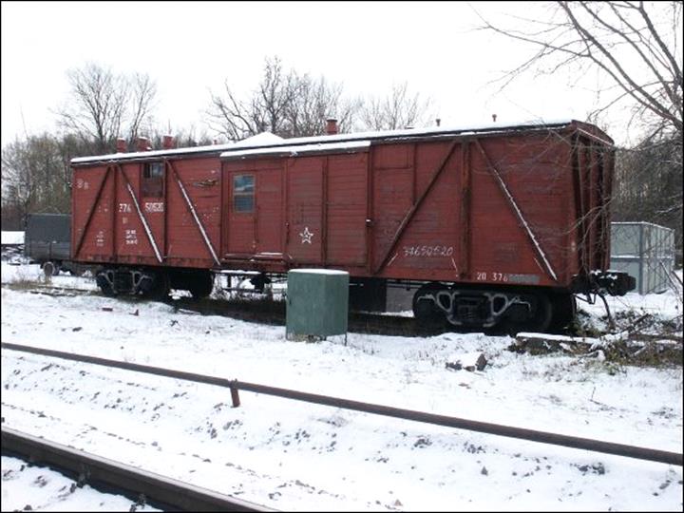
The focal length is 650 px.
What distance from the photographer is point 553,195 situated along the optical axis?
10.2m

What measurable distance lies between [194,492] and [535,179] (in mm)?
7895

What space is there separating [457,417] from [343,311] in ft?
17.5

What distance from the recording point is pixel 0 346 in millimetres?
5062

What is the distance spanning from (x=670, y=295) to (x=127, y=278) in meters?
13.3

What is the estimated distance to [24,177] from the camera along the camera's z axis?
37.2ft

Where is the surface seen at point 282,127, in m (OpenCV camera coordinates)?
(-3.53, -7.65, 38.50)

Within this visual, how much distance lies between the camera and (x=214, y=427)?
6.22 meters

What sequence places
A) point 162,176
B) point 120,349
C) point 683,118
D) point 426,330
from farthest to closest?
point 162,176
point 426,330
point 120,349
point 683,118

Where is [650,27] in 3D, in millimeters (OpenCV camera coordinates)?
(3200, -2381, 6727)

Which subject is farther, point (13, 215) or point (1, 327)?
point (13, 215)

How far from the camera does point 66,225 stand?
2311 cm

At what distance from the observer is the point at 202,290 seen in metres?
17.6

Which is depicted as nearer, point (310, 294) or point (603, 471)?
point (603, 471)

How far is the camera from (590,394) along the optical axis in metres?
6.89

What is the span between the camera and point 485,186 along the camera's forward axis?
10938mm

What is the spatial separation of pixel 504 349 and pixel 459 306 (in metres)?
2.11

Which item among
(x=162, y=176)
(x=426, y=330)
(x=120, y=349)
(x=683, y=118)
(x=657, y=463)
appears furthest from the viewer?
(x=162, y=176)

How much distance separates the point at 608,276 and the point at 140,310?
9912 millimetres

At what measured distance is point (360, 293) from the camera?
43.2ft

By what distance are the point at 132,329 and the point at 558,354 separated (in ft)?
24.0

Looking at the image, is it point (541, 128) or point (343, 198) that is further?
point (343, 198)

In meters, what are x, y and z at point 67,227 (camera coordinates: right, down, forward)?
(-9.80, -1.04, 23.17)
